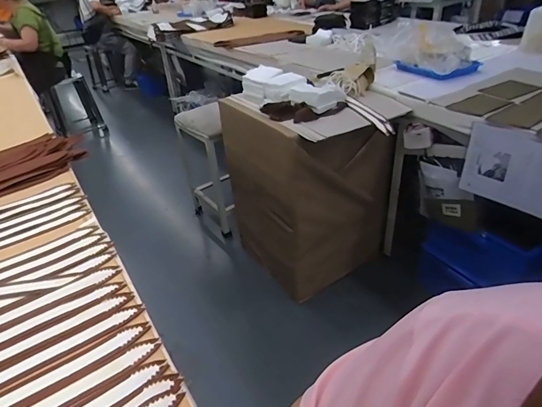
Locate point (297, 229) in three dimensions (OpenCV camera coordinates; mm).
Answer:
(95, 91, 1304)

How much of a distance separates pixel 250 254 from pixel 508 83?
46.59 inches

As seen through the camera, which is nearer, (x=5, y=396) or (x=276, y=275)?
(x=5, y=396)

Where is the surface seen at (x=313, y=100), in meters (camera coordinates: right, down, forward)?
(0.137, -0.333, 1.195)

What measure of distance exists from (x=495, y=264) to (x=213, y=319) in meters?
1.13

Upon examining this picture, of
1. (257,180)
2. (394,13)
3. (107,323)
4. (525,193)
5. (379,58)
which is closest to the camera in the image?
(107,323)

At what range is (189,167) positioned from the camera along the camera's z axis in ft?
6.49

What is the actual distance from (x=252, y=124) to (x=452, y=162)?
0.68m

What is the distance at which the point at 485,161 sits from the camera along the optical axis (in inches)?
41.12

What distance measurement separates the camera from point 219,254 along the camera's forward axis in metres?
1.82

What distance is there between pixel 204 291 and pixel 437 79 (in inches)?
52.51

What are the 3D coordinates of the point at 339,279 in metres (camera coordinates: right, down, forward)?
(0.274, 0.306, 1.491)

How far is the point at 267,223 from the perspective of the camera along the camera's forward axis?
4.700 feet

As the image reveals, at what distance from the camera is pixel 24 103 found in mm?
1432

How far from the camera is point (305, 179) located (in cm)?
115.8

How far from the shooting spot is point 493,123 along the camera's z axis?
101.2cm

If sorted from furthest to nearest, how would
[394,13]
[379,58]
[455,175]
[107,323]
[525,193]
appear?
1. [394,13]
2. [379,58]
3. [455,175]
4. [525,193]
5. [107,323]

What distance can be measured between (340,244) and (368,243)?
14.9 cm

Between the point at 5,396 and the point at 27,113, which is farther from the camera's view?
the point at 27,113

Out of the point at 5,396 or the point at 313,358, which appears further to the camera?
the point at 313,358

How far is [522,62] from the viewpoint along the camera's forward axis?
4.675 feet

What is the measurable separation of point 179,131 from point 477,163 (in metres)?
1.30

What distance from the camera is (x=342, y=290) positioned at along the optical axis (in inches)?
58.52
